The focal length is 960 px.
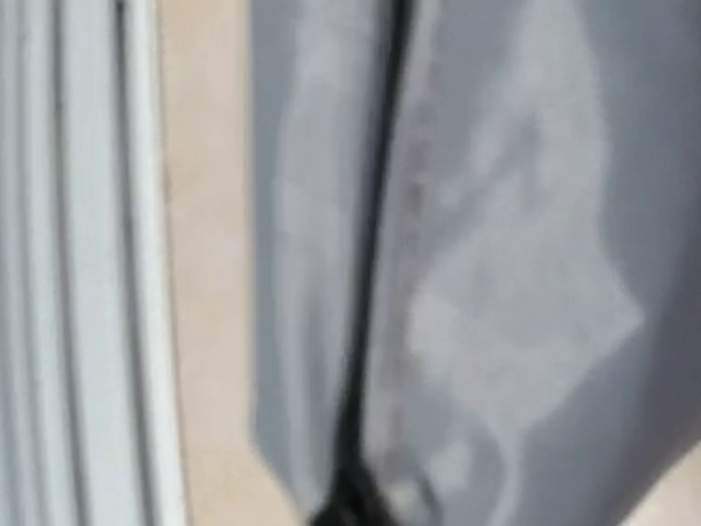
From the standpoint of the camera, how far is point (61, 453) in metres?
0.281

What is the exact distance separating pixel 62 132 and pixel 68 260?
39 millimetres

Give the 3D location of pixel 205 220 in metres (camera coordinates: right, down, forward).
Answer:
(-0.038, -0.011, 0.248)

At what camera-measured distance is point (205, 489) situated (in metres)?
0.247

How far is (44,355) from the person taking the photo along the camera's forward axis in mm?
286

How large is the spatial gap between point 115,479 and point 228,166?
9.6 cm

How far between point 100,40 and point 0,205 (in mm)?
66

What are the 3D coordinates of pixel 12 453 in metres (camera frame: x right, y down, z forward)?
(-0.107, 0.061, 0.294)

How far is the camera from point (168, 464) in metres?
0.255

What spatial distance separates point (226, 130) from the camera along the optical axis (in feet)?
0.804

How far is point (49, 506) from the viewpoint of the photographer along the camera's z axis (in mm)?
284

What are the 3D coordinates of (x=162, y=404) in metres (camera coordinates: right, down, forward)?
(-0.051, 0.038, 0.257)

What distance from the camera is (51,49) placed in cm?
28.9

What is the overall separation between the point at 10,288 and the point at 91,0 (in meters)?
0.093

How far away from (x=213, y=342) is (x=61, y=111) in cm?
9.4

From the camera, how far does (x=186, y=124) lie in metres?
0.253

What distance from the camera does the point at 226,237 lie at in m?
0.244
